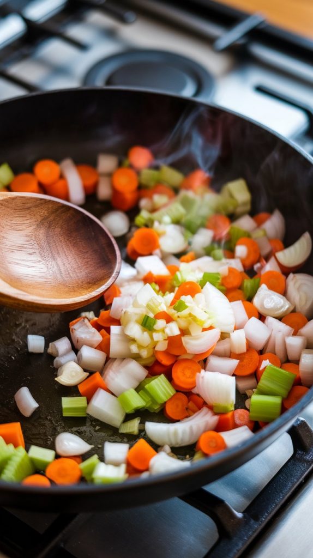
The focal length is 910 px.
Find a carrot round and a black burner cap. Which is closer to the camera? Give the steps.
Carrot round: pixel (64, 471), depth ≈ 51.0 cm
Black burner cap: pixel (152, 73), depth ≈ 72.5 cm
Depths: 51.0 < 72.5
Answer: carrot round
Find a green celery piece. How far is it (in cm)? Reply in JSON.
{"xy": [275, 381], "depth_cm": 54.6}
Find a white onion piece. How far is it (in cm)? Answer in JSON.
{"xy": [182, 428], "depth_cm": 52.7}
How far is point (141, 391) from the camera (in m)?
0.554
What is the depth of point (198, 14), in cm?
79.8
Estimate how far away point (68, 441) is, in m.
0.526
